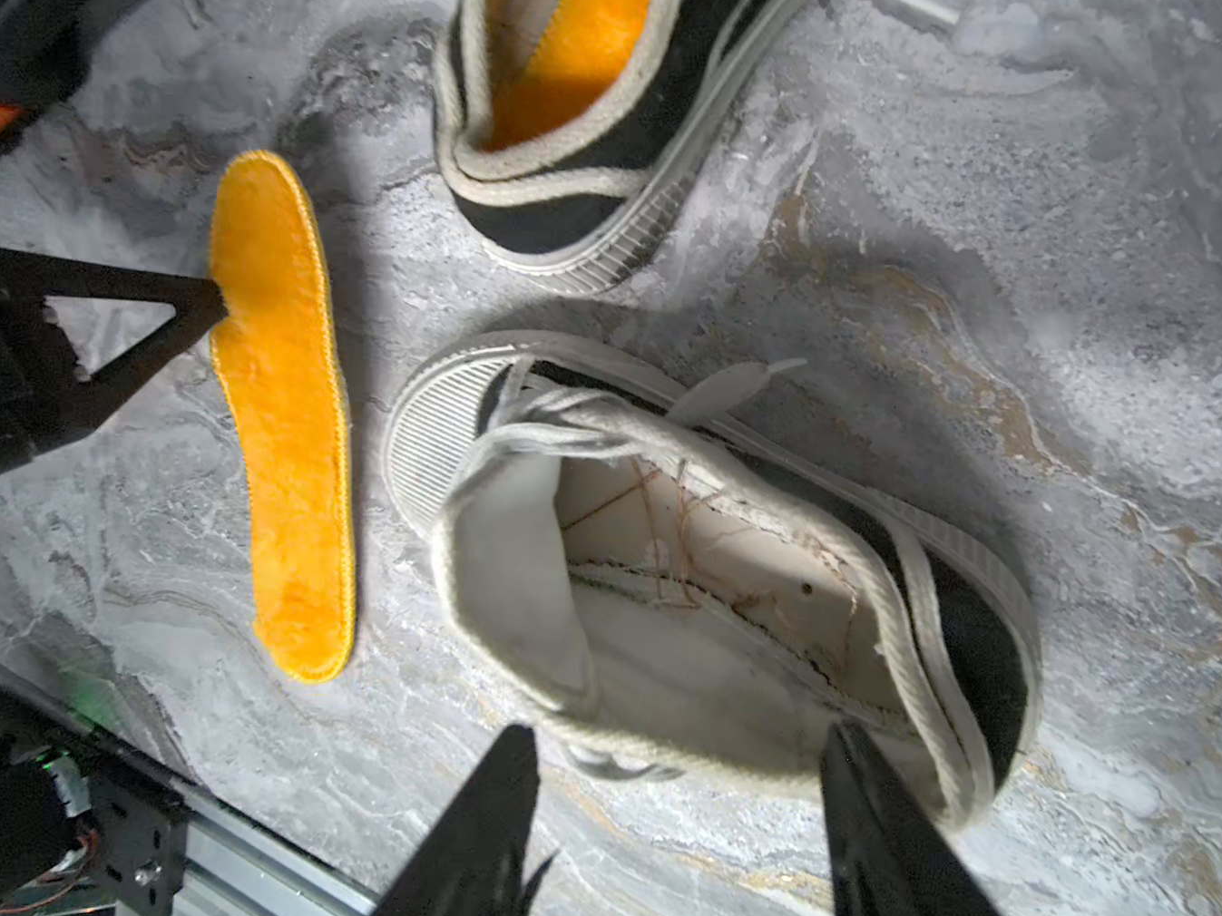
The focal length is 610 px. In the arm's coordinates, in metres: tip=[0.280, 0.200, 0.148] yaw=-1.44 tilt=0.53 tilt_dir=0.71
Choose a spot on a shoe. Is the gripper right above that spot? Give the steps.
Shoe: pixel (707, 600)
Spot straight below the gripper: (794, 563)
Gap right in the image ≈ -0.030 m
Gap up in the image ≈ -0.015 m
Image right, in the arm's axes = (cos(yaw), sin(yaw)) = (cos(-1.44), sin(-1.44)) = (0.130, -0.991)
Image up, in the arm's axes = (-sin(yaw), cos(yaw)) = (0.991, 0.130)
Move = gap right × image right + gap up × image up = -0.030 × (0.130, -0.991) + (-0.015) × (0.991, 0.130) = (-0.019, 0.028) m
New position = tip + move = (0.280, 0.200) + (-0.019, 0.028) = (0.261, 0.228) m
Length of the move = √((-0.019)² + 0.028²) = 0.034 m
Lined up (within 0.02 m)? 0.034 ≥ 0.02, so no
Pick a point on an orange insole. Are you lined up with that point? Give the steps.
Orange insole: pixel (278, 370)
Spot straight below the gripper: (794, 563)
Gap right in the image ≈ -0.247 m
Gap up in the image ≈ 0.063 m
Image right, in the arm's axes = (cos(yaw), sin(yaw)) = (cos(-1.44), sin(-1.44)) = (0.130, -0.991)
Image up, in the arm's axes = (-sin(yaw), cos(yaw)) = (0.991, 0.130)
Move = gap right × image right + gap up × image up = -0.247 × (0.130, -0.991) + 0.063 × (0.991, 0.130) = (0.030, 0.253) m
New position = tip + move = (0.280, 0.200) + (0.030, 0.253) = (0.310, 0.453) m
Length of the move = √(0.030² + 0.253²) = 0.255 m
Lined up (within 0.02 m)? 0.255 ≥ 0.02, so no
